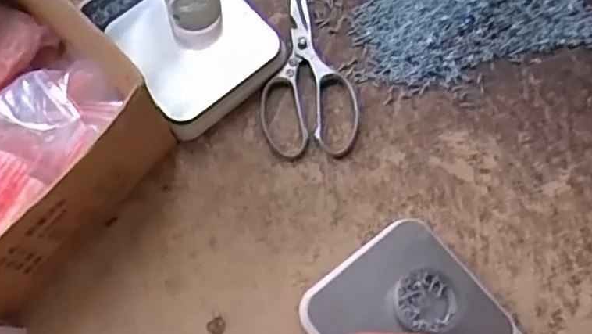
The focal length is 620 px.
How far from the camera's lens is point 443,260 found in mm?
541

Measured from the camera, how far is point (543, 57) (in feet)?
2.165

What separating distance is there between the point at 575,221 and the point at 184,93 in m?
0.398

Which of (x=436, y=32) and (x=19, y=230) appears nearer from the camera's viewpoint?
(x=19, y=230)

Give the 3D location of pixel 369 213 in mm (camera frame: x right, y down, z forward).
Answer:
(71, 45, 601)

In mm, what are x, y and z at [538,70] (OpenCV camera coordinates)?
(253, -101, 656)

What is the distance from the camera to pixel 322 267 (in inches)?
22.84

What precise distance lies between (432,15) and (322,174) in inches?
7.92

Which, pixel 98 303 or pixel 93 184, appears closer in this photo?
pixel 93 184

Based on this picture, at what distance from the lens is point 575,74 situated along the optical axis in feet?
2.153

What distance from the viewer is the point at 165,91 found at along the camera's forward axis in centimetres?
62.3

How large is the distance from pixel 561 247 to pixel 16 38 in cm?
56.1

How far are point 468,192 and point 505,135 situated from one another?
7.4 centimetres

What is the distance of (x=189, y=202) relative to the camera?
0.603m

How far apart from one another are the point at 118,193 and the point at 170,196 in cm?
5.4

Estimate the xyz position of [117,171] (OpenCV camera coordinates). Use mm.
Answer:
(-158, 4, 542)

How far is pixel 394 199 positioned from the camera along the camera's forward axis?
1.983 ft

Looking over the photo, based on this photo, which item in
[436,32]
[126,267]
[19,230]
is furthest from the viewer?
[436,32]

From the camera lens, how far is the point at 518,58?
26.01 inches

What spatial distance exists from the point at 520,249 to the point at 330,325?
201 mm

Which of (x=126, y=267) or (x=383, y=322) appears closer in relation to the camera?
(x=383, y=322)

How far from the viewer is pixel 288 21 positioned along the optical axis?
66.4 cm

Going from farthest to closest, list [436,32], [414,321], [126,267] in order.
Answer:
[436,32] → [126,267] → [414,321]
